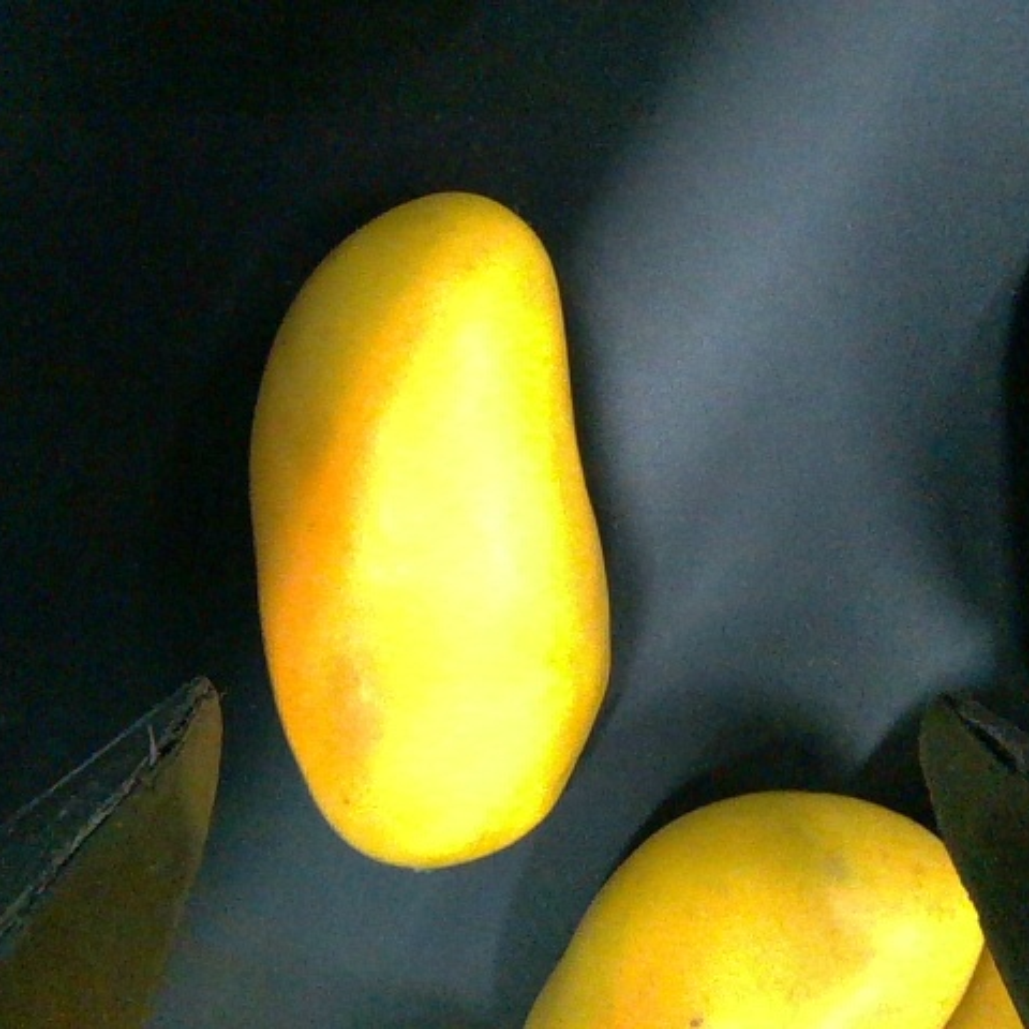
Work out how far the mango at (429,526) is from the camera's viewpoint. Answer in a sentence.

Measured from the camera, the mango at (429,526) is 136 mm away.

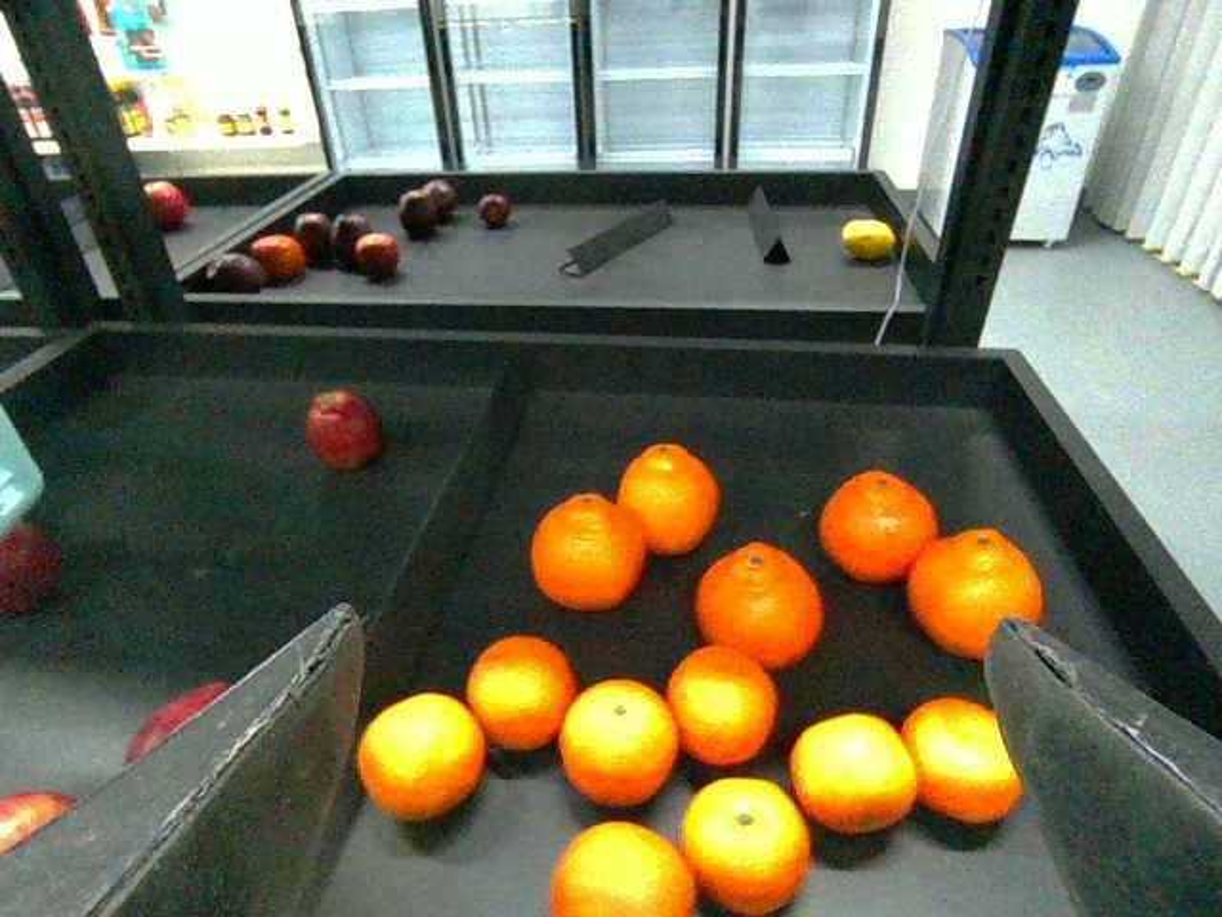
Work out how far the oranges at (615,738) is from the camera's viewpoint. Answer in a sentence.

Measured from the camera, the oranges at (615,738) is 476 mm away.

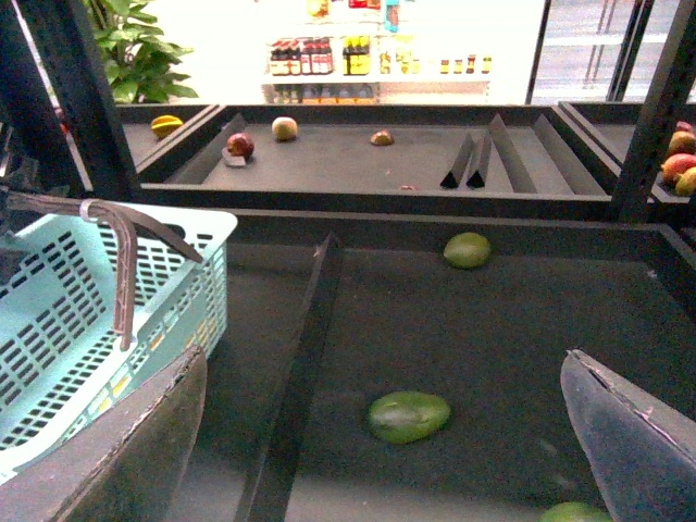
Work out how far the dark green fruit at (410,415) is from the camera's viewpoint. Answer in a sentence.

Measured from the camera, the dark green fruit at (410,415) is 514 mm away.

